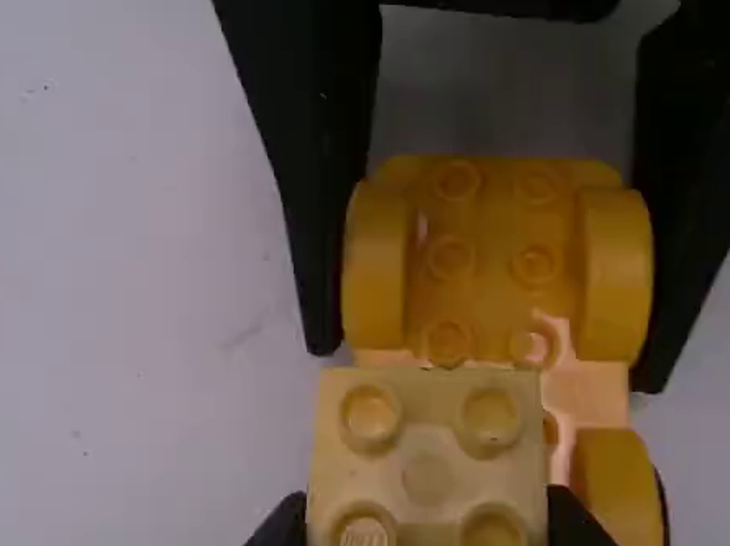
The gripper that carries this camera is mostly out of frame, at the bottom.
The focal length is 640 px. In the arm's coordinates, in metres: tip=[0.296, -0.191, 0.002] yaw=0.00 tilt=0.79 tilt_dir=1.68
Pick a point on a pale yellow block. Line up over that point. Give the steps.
Pale yellow block: pixel (425, 476)
Going straight down, the gripper lands at: (429, 525)
Error right in the picture: about 0.001 m
Error up in the picture: about 0.006 m
Picture right, in the arm's axes = (cos(yaw), sin(yaw)) = (cos(0.00), sin(0.00)) = (1.000, 0.000)
Picture up, in the arm's axes = (-sin(yaw), cos(yaw)) = (0.000, 1.000)
Move = error right * picture right + error up * picture up = 0.001 * (1.000, 0.000) + 0.006 * (0.000, 1.000) = (0.001, 0.006) m
New position = tip + move = (0.296, -0.191) + (0.001, 0.006) = (0.297, -0.185) m
Length of the move = sqrt(0.001^2 + 0.006^2) = 0.006 m
Already lined up (within 0.02 m)? 0.006 < 0.02, so yes
